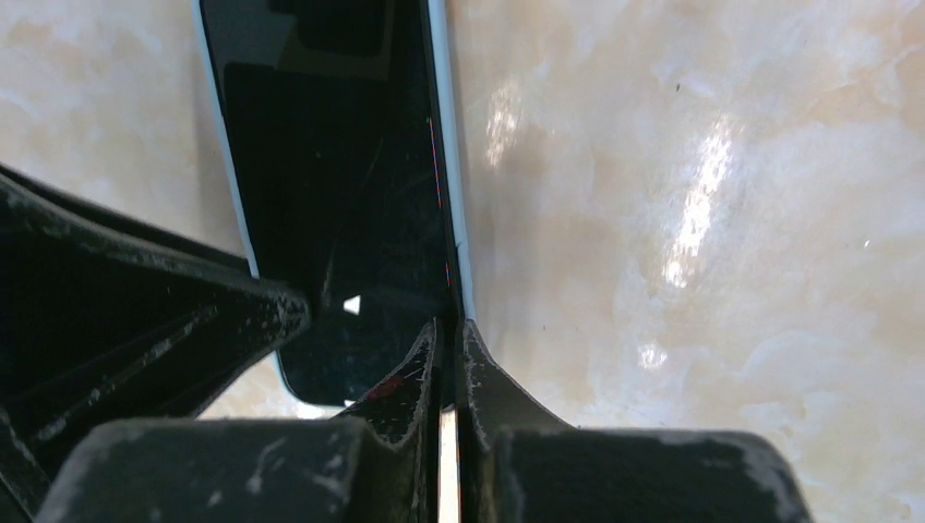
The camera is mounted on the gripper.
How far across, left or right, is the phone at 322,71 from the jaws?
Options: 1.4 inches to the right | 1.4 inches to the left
1.4 inches to the left
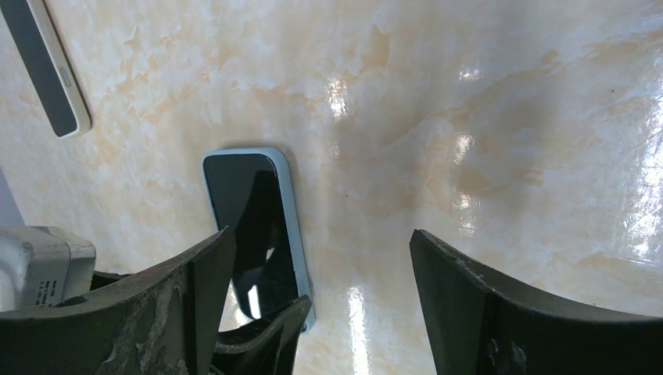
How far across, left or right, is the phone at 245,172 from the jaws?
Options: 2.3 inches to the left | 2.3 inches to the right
2.3 inches to the left
